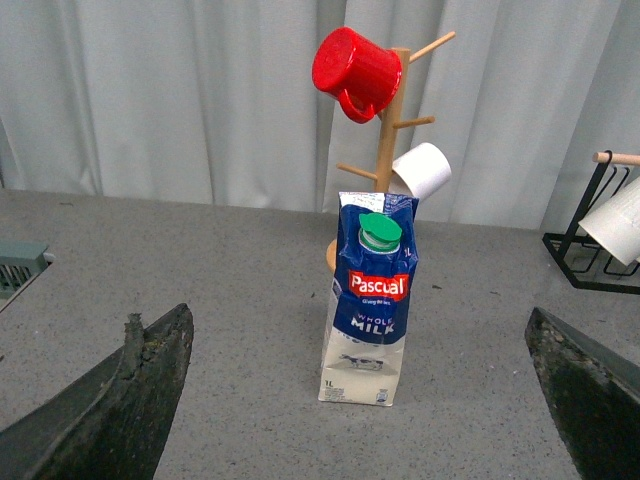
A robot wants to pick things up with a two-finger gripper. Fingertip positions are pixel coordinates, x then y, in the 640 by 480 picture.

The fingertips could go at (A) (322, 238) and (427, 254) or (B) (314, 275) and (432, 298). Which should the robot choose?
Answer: A

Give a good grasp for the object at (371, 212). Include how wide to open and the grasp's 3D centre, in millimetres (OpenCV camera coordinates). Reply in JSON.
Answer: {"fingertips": [[323, 246], [425, 256]], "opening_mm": 81, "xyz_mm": [43, 3, 317]}

